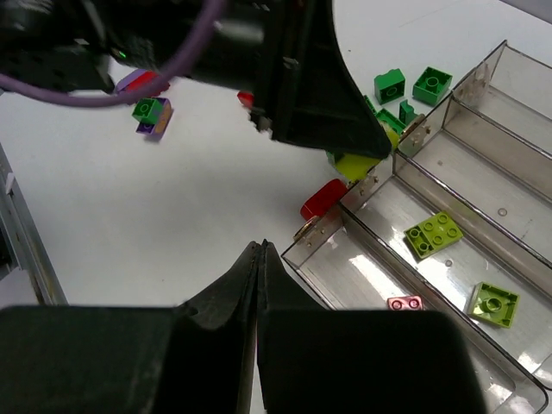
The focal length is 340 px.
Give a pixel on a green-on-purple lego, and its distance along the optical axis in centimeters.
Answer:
(151, 112), 49.0 centimeters

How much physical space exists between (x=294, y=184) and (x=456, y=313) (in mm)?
227

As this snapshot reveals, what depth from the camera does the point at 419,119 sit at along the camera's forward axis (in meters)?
0.362

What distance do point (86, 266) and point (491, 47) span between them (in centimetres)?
61.0

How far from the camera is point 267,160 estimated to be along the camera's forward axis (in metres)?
0.451

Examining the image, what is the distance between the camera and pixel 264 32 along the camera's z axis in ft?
0.675

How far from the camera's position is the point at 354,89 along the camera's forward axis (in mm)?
218

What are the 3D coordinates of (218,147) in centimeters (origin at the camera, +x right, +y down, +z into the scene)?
(-8.2, -9.1, 48.1)

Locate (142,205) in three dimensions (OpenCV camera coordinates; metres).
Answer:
(-0.194, -0.009, 0.488)

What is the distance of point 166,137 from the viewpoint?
0.517 m

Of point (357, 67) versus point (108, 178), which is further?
point (108, 178)

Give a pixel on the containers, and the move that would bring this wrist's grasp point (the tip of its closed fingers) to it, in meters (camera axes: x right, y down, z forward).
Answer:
[483, 155], offset (0.237, -0.079, 0.223)

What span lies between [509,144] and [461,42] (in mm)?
179

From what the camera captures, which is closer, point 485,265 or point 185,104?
point 485,265

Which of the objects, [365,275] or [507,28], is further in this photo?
[507,28]

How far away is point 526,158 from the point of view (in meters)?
0.322

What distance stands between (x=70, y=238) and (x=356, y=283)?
0.427m

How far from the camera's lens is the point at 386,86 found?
1.312ft

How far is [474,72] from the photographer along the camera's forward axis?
341mm
